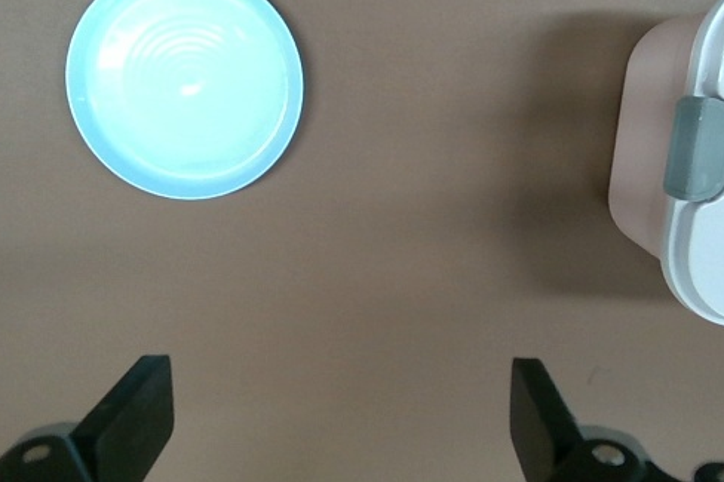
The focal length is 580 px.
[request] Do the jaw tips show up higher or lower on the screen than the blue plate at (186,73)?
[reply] lower
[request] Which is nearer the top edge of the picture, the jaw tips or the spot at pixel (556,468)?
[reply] the jaw tips
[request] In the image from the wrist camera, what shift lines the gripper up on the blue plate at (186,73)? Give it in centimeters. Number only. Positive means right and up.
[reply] (-14.5, 11.6)
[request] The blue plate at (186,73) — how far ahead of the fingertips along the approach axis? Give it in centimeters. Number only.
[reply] 31.3
